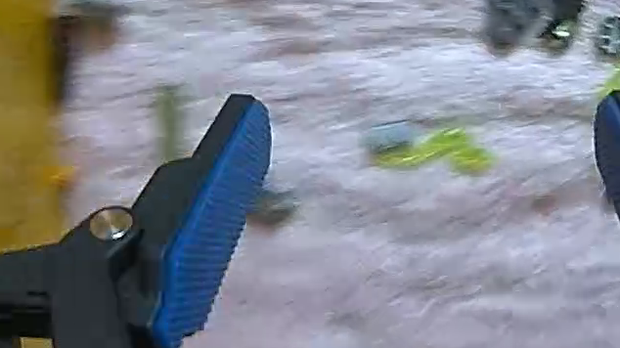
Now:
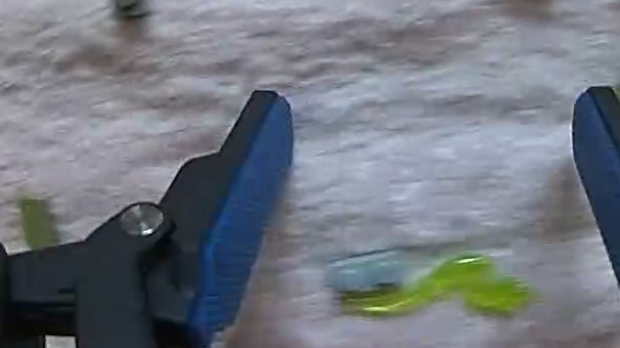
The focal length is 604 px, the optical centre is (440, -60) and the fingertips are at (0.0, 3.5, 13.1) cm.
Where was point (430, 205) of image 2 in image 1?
[433, 93]
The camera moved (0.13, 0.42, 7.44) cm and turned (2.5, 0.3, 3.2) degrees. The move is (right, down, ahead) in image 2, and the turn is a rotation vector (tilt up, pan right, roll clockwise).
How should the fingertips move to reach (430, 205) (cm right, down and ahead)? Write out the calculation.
In image 1: (433, 93)
Lens distortion: too large to triangulate
Depth ~ 11.3 cm
Right of the camera ~ -0.2 cm
Down from the camera ~ 5.3 cm
Offset = (right, down, depth) - fingertips = (-0.2, 5.3, 11.3) - (0.0, 3.5, 13.1) = (-0.2, 1.8, -1.8) cm
Would the fingertips close on that exact spot? maybe
